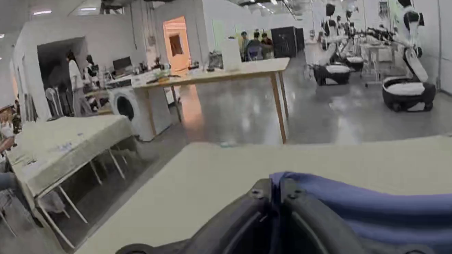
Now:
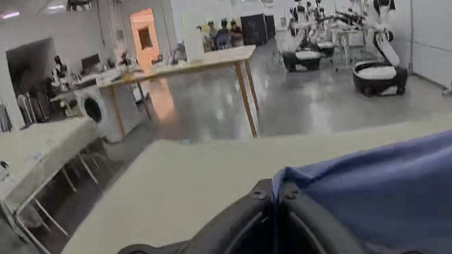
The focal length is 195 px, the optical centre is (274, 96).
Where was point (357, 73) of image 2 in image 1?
[386, 88]
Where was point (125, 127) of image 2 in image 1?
[157, 128]
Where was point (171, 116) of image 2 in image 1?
[199, 121]
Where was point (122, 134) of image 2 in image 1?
[154, 134]
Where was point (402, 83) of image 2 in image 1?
[430, 100]
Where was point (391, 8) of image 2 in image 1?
[420, 24]
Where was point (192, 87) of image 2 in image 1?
[220, 95]
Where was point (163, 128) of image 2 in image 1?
[190, 132]
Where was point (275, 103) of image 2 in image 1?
[304, 115]
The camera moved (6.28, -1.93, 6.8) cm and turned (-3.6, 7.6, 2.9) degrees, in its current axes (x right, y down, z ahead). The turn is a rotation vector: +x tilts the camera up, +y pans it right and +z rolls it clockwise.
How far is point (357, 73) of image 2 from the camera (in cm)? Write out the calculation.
Match in image 1: (386, 88)
Lens distortion: too large to triangulate
Depth: about 237.8 cm
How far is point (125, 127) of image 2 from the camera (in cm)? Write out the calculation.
Match in image 1: (157, 128)
Lens distortion: too large to triangulate
Depth: about 200.7 cm
